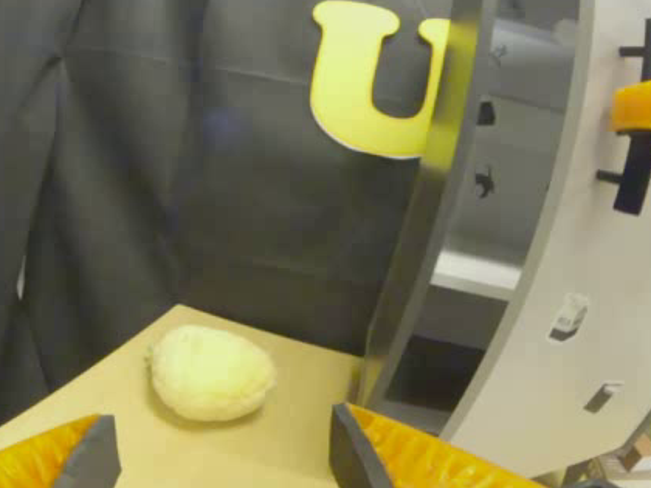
Of point column 58, row 442 and point column 109, row 195, the one nearer the lens is point column 58, row 442.
The camera depth at point column 205, row 103 is 892 mm.
The camera depth at point column 117, row 194 is 931 mm.
In this image, the depth of point column 399, row 394 is roughly 628 mm.
From where the picture was taken, point column 496, row 485 is about 108 mm away.
distance from point column 399, row 394 to point column 121, row 335 is roughly 651 mm
The distance between the lens and point column 121, row 335 is 998 mm.
